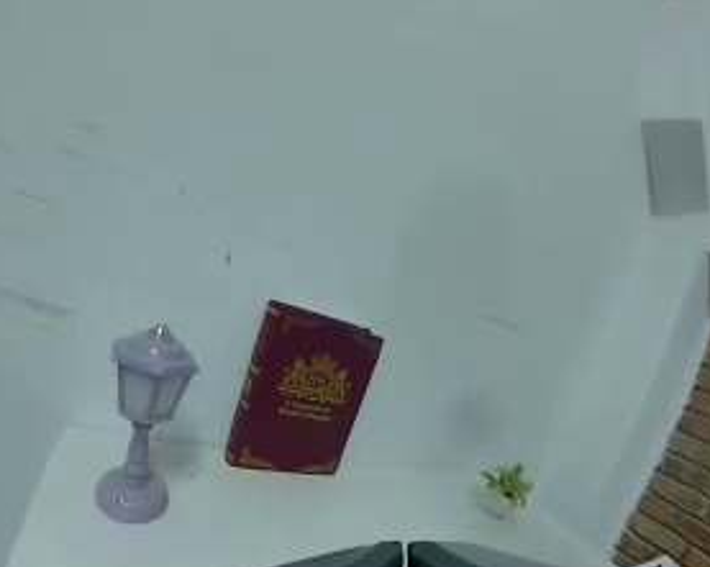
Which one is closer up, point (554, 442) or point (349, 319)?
Point (349, 319).
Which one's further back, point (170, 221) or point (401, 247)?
Point (401, 247).
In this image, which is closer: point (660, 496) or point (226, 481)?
Point (226, 481).
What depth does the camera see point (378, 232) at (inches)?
21.3 inches.
